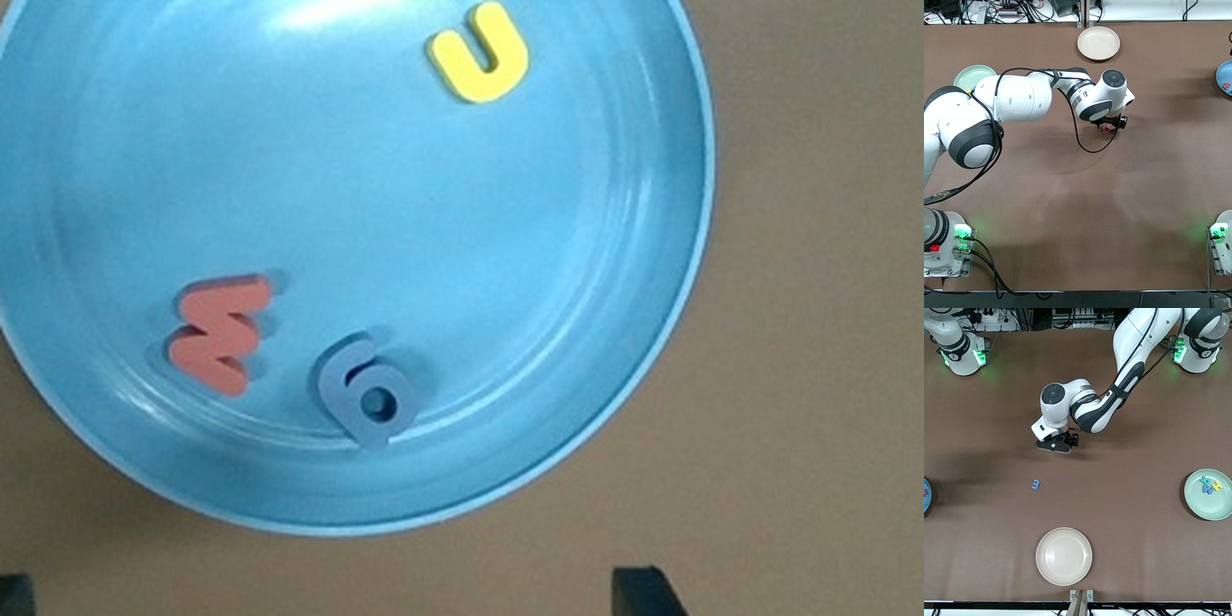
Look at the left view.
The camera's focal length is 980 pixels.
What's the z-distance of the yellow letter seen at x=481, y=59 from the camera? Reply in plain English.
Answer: That's 27.4cm.
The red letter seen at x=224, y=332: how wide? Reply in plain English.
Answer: roughly 2.4cm
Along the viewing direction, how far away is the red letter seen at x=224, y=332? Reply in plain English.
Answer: About 27.5cm.
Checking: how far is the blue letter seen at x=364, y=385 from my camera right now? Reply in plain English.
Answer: The depth is 28.5cm.
